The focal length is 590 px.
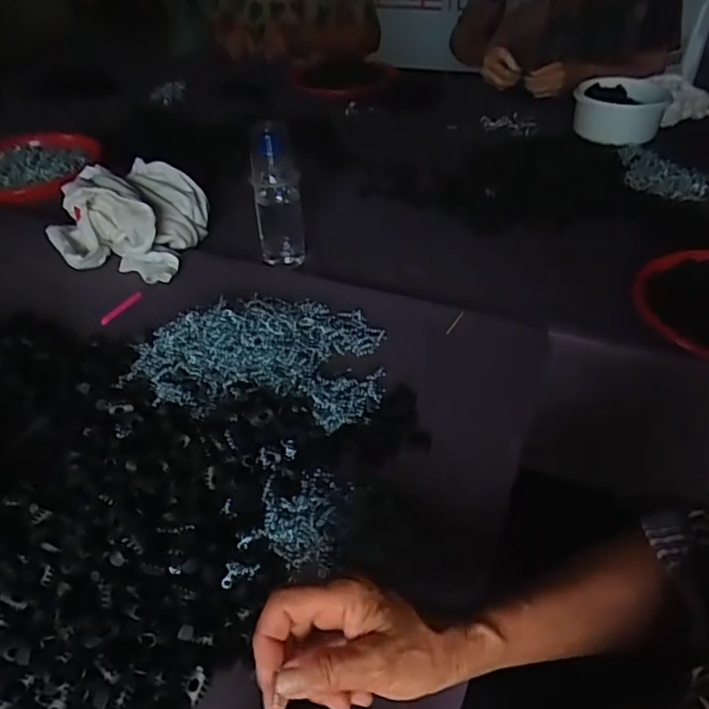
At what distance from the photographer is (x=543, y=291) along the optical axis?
2.909ft

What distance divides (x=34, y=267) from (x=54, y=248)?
0.125ft

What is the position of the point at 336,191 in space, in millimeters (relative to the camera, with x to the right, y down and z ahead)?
(-29, -255, 920)

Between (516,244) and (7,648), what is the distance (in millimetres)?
748

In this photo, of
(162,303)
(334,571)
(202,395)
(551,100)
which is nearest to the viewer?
(334,571)

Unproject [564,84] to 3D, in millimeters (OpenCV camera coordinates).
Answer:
(411, -529, 1164)

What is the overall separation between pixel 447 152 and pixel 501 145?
117mm

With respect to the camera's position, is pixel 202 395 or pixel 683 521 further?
pixel 202 395

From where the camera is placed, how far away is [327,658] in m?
0.315

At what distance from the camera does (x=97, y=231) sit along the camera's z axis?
2.570 feet

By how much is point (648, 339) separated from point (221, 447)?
47.1 centimetres

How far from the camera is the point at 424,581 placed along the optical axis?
438 millimetres

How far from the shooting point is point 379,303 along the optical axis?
28.50 inches

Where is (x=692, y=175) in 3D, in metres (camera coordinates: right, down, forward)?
(0.543, -0.289, 0.961)

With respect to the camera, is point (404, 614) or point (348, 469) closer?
point (404, 614)

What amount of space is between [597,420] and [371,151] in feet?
2.582

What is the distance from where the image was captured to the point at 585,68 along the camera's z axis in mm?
1166

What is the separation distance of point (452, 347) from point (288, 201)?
0.305 meters

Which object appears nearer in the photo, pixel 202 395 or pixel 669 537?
pixel 669 537

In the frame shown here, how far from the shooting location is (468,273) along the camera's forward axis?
2.835ft

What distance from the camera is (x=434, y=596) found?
1.398ft

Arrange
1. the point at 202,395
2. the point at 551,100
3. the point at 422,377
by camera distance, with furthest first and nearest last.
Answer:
1. the point at 551,100
2. the point at 422,377
3. the point at 202,395

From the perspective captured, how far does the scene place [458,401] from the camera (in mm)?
651
